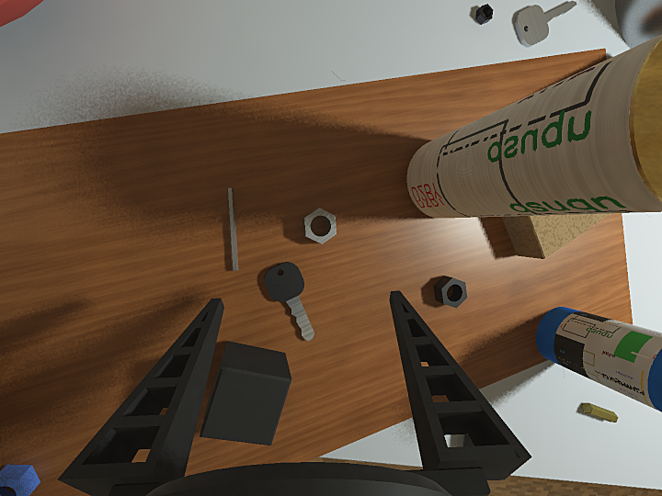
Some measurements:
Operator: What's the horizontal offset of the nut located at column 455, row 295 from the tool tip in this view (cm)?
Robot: I'd say 10.2 centimetres to the right.
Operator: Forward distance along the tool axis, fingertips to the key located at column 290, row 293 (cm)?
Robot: About 3.9 centimetres.
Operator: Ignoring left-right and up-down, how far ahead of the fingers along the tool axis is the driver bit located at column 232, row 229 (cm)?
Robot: 5.7 centimetres or so.
